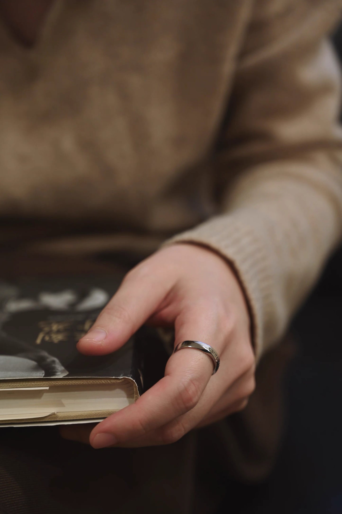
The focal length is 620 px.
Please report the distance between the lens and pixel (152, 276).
About 31.9cm

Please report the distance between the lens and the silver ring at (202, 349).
About 28.6cm

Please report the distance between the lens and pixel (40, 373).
About 27.9cm

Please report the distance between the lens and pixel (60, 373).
About 27.9cm

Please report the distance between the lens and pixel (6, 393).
About 28.3cm

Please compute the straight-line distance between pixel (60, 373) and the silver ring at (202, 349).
About 6.6cm

